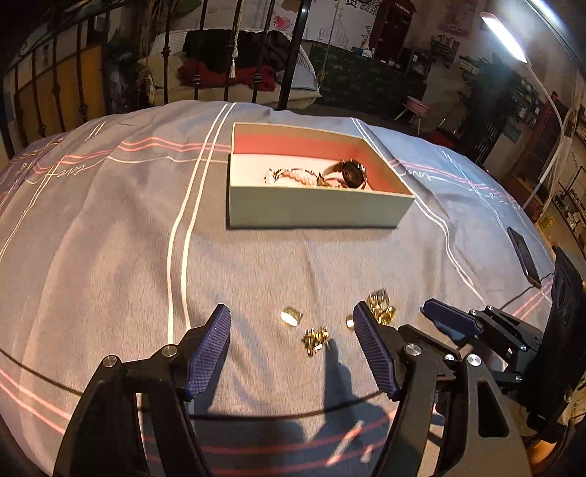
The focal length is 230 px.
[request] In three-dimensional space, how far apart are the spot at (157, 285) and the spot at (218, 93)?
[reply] About 124.6 centimetres
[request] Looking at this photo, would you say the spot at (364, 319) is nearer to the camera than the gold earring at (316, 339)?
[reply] Yes
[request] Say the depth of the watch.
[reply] About 27.2 centimetres
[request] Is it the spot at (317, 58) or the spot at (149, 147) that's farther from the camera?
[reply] The spot at (317, 58)
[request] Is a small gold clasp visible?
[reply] Yes
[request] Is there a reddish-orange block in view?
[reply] No
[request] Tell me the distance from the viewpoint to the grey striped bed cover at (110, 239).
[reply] About 15.8 centimetres
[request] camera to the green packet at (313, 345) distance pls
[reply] I don't see a green packet.
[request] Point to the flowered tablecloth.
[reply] The camera can't see the flowered tablecloth from here.
